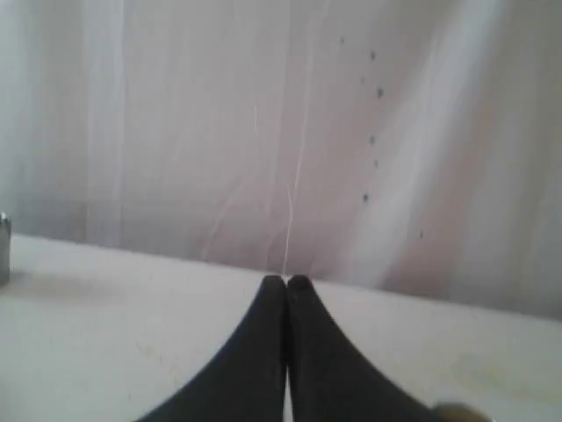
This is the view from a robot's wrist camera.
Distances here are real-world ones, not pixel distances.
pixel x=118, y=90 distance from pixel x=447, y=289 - 71 centimeters
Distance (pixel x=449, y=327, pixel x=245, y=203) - 40 centimeters
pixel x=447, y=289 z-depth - 85 centimeters
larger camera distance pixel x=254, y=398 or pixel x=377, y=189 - Pixel x=377, y=189
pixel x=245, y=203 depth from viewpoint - 81 centimeters
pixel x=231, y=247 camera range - 83 centimeters
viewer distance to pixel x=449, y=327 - 69 centimeters
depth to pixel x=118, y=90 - 75 centimeters
